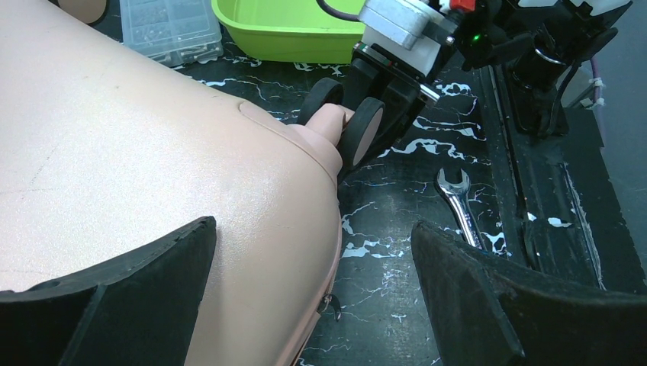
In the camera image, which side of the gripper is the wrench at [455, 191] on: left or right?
right
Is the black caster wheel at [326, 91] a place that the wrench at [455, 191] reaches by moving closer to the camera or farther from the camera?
closer
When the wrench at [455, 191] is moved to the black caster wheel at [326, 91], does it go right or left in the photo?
left
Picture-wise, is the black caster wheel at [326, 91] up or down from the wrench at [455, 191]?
up
